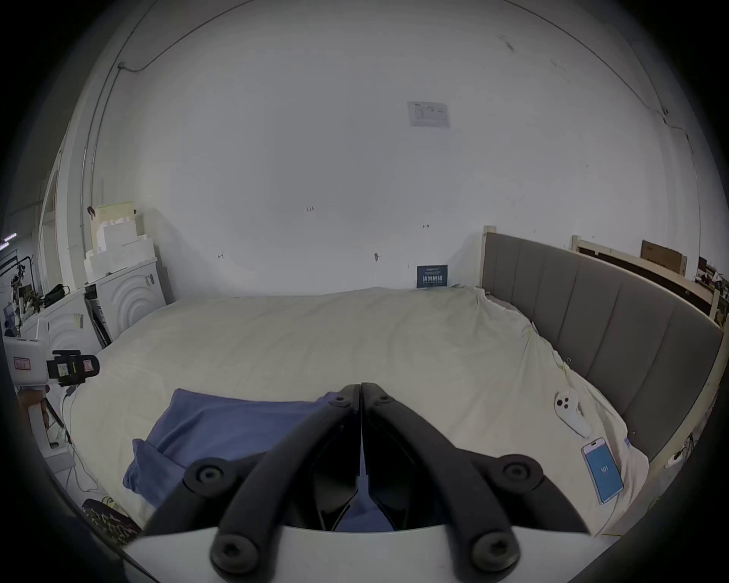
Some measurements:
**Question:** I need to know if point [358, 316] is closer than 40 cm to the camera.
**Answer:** no

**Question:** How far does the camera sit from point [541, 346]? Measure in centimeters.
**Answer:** 48.1 cm

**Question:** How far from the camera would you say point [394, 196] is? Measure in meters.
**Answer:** 1.035 m

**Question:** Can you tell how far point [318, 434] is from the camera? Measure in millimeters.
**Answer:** 62 mm

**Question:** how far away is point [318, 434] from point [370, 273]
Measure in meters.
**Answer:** 1.121 m

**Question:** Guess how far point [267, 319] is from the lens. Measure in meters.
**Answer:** 0.862 m

